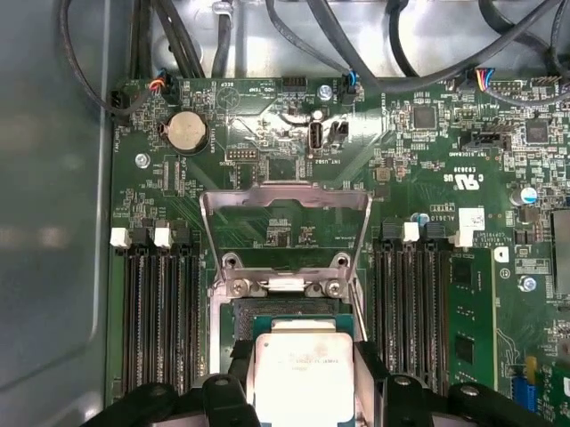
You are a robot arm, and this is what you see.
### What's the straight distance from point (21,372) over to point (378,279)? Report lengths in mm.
151 millimeters

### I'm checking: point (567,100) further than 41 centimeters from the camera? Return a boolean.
false

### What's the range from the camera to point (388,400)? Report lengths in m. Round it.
0.10 meters

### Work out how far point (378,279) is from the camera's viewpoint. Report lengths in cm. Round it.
18 centimeters

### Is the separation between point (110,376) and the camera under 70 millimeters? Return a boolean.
false

